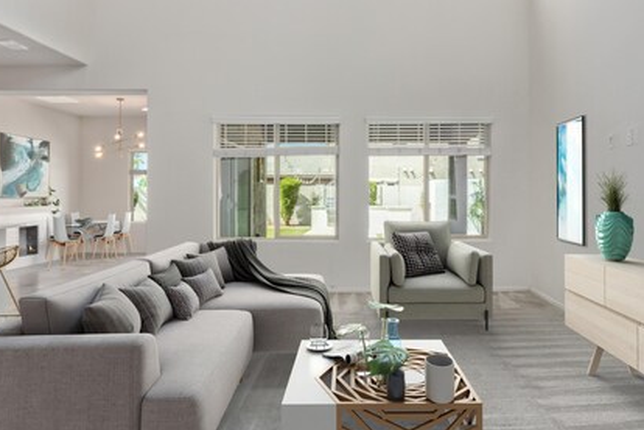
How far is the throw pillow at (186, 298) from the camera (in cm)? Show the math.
Edges: (184, 281), (184, 319)
Actual size ≈ 25.6 cm
Size in pixels = 319 - 281 = 38 px
Focal length ≈ 520 px
Depth = focal length × actual size / size in pixels = 520 × 25.6 / 38 = 350.3 cm
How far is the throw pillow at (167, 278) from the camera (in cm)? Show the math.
Edges: (153, 280), (178, 269)
Actual size ≈ 19.1 cm
Size in pixels = √((178 - 153)² + (280 - 269)²) = 27 px
Depth = focal length × actual size / size in pixels = 520 × 19.1 / 27 = 367.9 cm
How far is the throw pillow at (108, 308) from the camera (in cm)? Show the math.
Edges: (81, 318), (140, 318)
Actual size ≈ 28.5 cm
Size in pixels = 140 - 81 = 59 px
Depth = focal length × actual size / size in pixels = 520 × 28.5 / 59 = 251.2 cm
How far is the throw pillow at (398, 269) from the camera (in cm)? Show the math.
Edges: (396, 249), (398, 286)
Actual size ≈ 34.5 cm
Size in pixels = √((398 - 396)² + (286 - 249)²) = 37 px
Depth = focal length × actual size / size in pixels = 520 × 34.5 / 37 = 484.9 cm
